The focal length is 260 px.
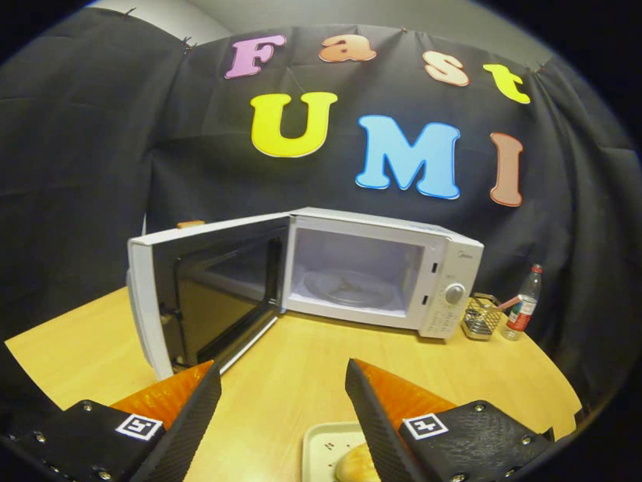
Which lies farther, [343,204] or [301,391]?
[343,204]

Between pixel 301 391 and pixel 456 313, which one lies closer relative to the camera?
pixel 301 391

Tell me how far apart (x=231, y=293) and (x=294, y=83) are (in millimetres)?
895

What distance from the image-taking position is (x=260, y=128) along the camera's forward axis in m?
0.81

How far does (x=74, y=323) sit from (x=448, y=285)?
2.485ft

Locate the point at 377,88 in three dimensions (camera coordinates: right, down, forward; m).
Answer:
(0.220, -0.620, 0.733)

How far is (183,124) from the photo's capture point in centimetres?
80.7

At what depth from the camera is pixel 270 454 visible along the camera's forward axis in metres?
0.17

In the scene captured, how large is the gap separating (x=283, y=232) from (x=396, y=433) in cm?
40.5

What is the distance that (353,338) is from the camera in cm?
44.8

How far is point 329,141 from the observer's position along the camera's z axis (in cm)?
79.7

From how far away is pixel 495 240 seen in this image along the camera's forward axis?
2.379 ft

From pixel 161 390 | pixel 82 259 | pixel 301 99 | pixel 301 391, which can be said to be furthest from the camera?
pixel 301 99

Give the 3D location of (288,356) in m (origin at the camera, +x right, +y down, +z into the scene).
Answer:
(-0.048, 0.211, 0.369)

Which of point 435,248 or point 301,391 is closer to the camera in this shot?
point 301,391

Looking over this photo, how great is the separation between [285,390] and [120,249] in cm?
86.3

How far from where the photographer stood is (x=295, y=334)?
44.0cm

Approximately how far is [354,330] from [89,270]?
0.88 meters

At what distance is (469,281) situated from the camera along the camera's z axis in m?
0.42

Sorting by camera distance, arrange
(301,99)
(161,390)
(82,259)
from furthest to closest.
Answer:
(301,99) > (82,259) > (161,390)

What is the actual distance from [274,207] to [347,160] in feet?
0.99

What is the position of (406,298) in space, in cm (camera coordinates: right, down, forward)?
(18.3, 13.3, 50.6)

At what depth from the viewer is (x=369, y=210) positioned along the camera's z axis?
81.3 cm
